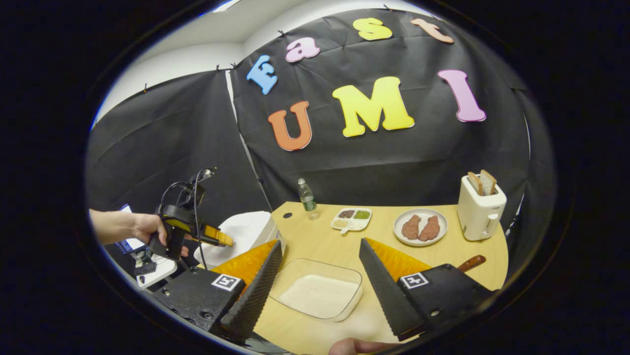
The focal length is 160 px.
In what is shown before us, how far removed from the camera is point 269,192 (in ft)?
3.77

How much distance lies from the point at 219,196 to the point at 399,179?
121.6cm

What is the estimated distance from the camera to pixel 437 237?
1.181ft

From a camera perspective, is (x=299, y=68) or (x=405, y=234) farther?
(x=299, y=68)

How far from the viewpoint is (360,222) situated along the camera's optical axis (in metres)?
0.59

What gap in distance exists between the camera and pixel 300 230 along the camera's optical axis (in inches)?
26.52

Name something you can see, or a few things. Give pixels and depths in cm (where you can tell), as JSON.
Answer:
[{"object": "rice dish", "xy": [318, 295], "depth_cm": 30.8}, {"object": "wooden table", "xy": [315, 237], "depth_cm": 59.6}, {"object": "toaster", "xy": [480, 207]}]

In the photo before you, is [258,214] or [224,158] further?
[224,158]

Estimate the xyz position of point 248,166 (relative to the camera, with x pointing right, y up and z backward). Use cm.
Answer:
(-47.5, 11.5, -101.3)

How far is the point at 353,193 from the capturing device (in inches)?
33.08

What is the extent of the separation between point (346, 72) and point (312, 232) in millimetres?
895

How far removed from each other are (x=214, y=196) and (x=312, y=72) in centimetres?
120.3

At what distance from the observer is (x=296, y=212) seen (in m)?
0.85

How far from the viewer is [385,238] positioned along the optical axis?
1.554 ft

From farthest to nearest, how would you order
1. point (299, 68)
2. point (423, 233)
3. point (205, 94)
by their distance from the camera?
point (205, 94)
point (299, 68)
point (423, 233)

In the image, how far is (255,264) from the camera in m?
0.10

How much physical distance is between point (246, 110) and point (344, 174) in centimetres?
82.4

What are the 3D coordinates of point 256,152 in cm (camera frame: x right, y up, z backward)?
(-42.5, 22.9, -102.6)
